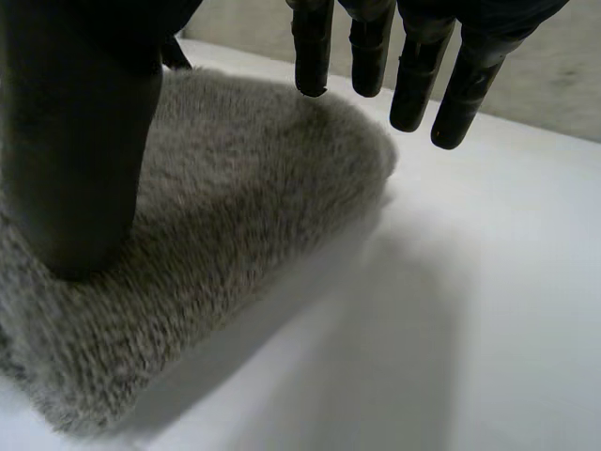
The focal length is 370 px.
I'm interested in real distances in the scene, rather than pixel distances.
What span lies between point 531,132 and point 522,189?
206 millimetres

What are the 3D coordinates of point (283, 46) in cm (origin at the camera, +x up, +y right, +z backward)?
(35.2, -2.8, -73.8)

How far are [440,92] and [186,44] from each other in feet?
1.84

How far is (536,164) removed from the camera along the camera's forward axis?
430mm

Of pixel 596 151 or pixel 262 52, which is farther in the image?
pixel 262 52

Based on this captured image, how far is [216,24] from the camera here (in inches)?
32.16

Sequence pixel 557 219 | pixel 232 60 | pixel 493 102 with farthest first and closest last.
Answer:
1. pixel 232 60
2. pixel 493 102
3. pixel 557 219

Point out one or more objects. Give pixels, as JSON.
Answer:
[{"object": "towel", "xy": [236, 187]}]

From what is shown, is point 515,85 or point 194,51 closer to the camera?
point 515,85

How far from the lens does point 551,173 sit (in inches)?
16.22

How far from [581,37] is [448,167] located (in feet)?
0.93

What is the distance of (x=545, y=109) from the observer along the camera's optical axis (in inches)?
20.86

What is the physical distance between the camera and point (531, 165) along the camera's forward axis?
0.43 m

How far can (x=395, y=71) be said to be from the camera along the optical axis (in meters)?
0.63

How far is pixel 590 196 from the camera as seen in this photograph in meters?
0.37

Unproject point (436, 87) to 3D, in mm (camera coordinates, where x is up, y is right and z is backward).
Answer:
(221, 228, -604)

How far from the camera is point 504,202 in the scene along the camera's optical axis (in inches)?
13.78

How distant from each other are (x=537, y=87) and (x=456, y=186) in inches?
11.37
